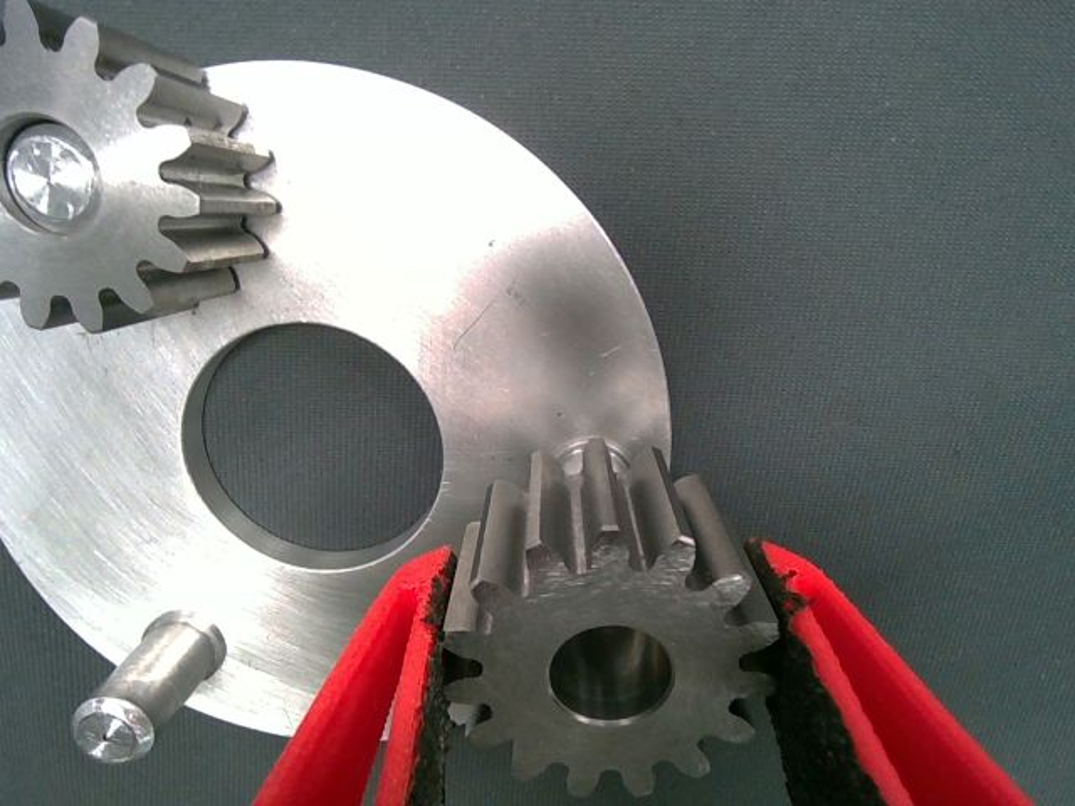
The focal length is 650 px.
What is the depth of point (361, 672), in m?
0.071
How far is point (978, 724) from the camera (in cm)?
15.1
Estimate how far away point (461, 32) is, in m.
0.112
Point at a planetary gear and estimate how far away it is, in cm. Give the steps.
Pixel: (610, 612)
Endpoints: (453, 592), (762, 648)
Span in pixels = √((762 - 453)² + (648 - 592)²) = 314 px
Physical span ≈ 3.9 cm
Distance from the camera = focal length × physical span / span in pixels = 650 × 3.9 / 314 = 8.1 cm
